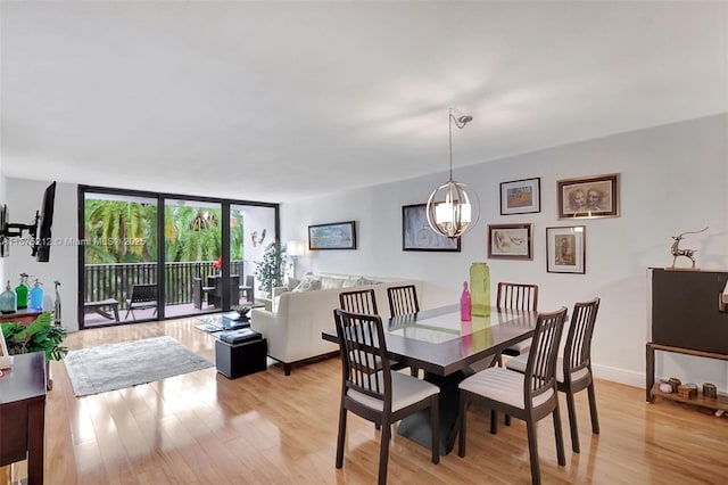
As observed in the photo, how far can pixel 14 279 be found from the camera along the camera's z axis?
5.25 m

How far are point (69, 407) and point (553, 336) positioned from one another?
384cm

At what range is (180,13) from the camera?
62.3 inches

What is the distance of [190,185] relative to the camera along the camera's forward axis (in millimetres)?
5734

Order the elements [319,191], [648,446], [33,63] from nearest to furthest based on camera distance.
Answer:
[33,63] < [648,446] < [319,191]

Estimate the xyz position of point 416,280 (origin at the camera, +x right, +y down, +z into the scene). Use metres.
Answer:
(0.78, 0.56, 5.21)

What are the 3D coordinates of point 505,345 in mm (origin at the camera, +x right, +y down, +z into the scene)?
(895, 651, 2246)

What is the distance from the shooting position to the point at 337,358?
440cm

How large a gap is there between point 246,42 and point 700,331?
386cm

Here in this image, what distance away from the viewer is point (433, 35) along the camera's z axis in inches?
70.0

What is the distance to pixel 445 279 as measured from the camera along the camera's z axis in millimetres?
4906

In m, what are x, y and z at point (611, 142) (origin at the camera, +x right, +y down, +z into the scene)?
(2.42, -0.97, 3.48)

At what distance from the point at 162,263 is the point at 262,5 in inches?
237

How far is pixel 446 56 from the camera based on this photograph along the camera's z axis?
1970 mm

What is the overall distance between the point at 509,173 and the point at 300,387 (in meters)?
3.33

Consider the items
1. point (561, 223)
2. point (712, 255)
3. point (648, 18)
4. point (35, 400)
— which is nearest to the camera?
point (35, 400)

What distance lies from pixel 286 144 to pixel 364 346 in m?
2.36

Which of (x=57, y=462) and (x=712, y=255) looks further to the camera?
(x=712, y=255)

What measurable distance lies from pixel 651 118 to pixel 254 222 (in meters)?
6.95

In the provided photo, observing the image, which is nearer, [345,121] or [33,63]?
[33,63]

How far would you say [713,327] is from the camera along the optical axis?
2.79 m

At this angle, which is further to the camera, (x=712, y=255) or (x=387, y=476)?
(x=712, y=255)

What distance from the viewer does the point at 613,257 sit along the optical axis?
11.3 feet
